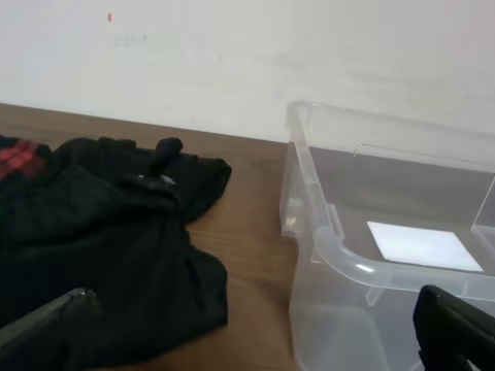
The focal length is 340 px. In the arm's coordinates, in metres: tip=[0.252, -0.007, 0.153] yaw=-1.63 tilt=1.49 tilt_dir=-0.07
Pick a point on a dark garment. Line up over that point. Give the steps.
Dark garment: pixel (85, 230)
Where the gripper would land: below the image
Gap right in the image ≈ -0.113 m
Gap up in the image ≈ 0.147 m
Image right, in the arm's axes = (cos(yaw), sin(yaw)) = (cos(-1.63), sin(-1.63)) = (-0.059, -0.998)
Image up, in the arm's axes = (-sin(yaw), cos(yaw)) = (0.998, -0.059)
Move = gap right × image right + gap up × image up = -0.113 × (-0.059, -0.998) + 0.147 × (0.998, -0.059) = (0.153, 0.104) m
Target = tip + move = (0.252, -0.007) + (0.153, 0.104) = (0.405, 0.097) m
Length of the move = √(0.153² + 0.104²) = 0.185 m
Lined up to begin with (within 0.02 m)? 0.185 ≥ 0.02, so no
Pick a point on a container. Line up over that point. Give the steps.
Container: pixel (449, 190)
Where the gripper would land: below the image
Gap right in the image ≈ 0.289 m
Gap up in the image ≈ 0.317 m
Image right, in the arm's axes = (cos(yaw), sin(yaw)) = (cos(-1.63), sin(-1.63)) = (-0.059, -0.998)
Image up, in the arm's axes = (-sin(yaw), cos(yaw)) = (0.998, -0.059)
Move = gap right × image right + gap up × image up = 0.289 × (-0.059, -0.998) + 0.317 × (0.998, -0.059) = (0.299, -0.307) m
Target = tip + move = (0.252, -0.007) + (0.299, -0.307) = (0.551, -0.314) m
Length of the move = √(0.299² + (-0.307)²) = 0.429 m
Lined up to begin with (within 0.02 m)? 0.429 ≥ 0.02, so no
